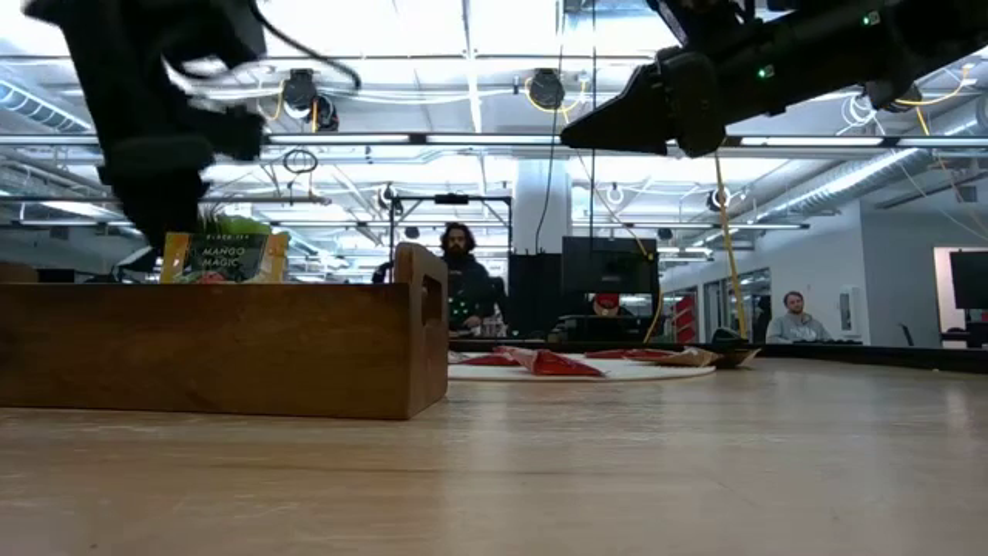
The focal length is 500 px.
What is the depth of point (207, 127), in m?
0.39
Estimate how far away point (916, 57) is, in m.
0.30
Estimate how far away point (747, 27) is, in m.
0.31
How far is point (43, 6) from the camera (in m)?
0.35
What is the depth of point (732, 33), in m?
0.31
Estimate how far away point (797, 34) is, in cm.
30.5
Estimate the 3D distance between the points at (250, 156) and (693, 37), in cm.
33.4
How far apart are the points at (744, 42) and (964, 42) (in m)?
0.14
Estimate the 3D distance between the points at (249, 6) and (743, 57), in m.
0.34
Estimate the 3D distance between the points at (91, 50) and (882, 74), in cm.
51.6
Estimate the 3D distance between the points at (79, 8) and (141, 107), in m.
0.07
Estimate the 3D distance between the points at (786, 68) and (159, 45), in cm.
42.3
